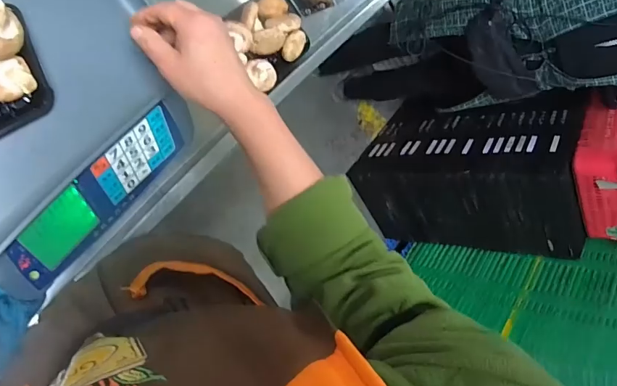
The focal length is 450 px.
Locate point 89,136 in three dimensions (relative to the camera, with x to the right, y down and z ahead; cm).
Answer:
(-21.6, -5.9, 40.3)

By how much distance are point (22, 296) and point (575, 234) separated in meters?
1.542

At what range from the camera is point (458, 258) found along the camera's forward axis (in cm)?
169.0

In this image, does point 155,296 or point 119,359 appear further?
point 155,296

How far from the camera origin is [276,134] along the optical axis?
0.387m

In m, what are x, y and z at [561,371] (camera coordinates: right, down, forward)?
(0.807, 0.531, 1.143)

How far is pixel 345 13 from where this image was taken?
764 mm

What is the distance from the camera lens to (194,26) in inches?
14.37

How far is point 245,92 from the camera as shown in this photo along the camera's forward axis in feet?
1.242

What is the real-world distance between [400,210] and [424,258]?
0.221m

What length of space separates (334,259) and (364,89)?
1528mm

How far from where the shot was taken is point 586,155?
3.860 feet

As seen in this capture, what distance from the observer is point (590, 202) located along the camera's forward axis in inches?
48.05

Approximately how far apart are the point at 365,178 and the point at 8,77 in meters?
1.583

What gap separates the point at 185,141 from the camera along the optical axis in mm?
574

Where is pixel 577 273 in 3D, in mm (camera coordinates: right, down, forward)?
(945, 260, 1327)

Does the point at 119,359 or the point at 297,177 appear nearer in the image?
the point at 119,359

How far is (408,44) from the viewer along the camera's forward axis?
1244 mm

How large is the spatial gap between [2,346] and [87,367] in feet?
1.076

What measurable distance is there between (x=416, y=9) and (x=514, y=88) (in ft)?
1.224
